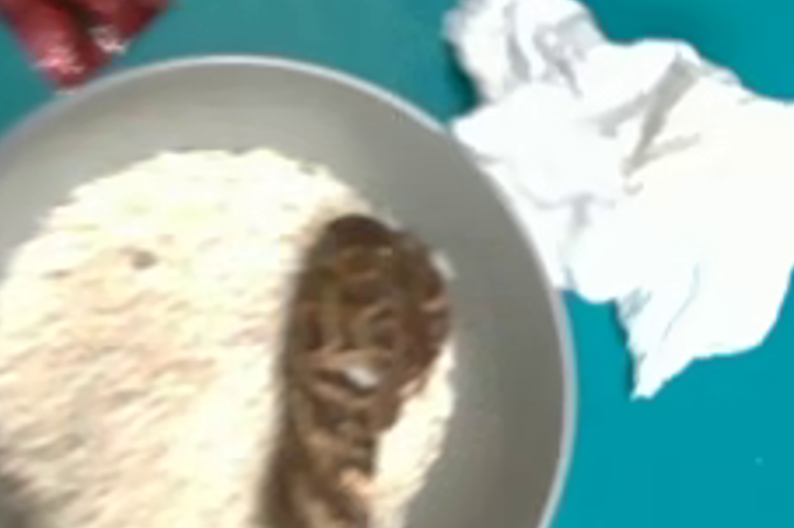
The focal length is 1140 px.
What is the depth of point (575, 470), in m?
0.27
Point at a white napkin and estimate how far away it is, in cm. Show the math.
Position in the image: (662, 169)
Edges: (553, 282), (676, 42)
Size in pixels = sqrt((676 - 553)^2 + (282 - 42)^2) = 270 px
Physical size ≈ 5.5 cm
Depth = focal length * physical size / size in pixels = 1140 * 5.5 / 270 = 23.2 cm
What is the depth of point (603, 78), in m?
0.23
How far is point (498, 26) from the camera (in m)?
0.24
